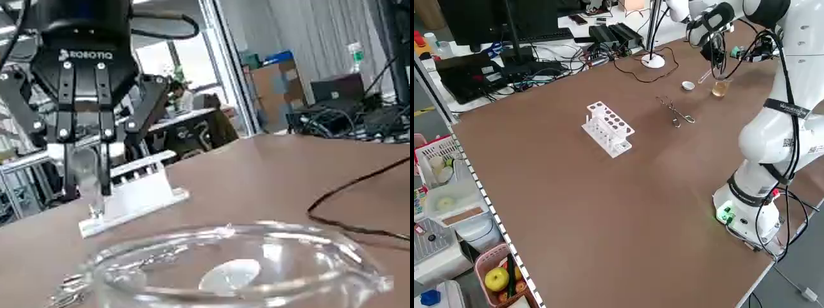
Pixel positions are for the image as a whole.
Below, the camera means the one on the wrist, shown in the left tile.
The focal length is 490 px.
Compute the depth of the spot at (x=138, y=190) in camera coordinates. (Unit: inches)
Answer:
39 in
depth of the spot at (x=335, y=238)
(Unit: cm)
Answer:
17 cm
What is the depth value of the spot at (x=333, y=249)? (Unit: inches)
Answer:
6 in
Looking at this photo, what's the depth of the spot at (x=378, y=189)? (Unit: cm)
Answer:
65 cm
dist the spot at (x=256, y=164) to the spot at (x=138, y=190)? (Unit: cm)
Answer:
27 cm
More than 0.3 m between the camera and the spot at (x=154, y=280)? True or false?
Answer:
False
